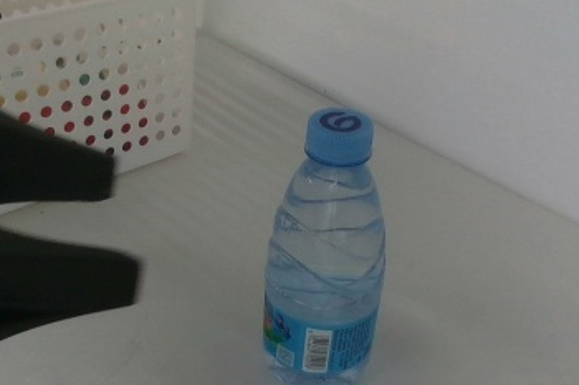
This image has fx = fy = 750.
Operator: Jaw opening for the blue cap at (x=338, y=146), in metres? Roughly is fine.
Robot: Probably around 0.03 metres.
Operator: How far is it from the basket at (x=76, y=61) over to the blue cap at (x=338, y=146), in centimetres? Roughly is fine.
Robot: My estimate is 26 centimetres.
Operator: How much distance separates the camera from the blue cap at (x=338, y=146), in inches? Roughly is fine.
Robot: 13 inches.
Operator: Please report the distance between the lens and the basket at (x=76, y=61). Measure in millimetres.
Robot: Roughly 513 millimetres.
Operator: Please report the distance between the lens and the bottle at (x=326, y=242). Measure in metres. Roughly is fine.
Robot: Around 0.37 metres.
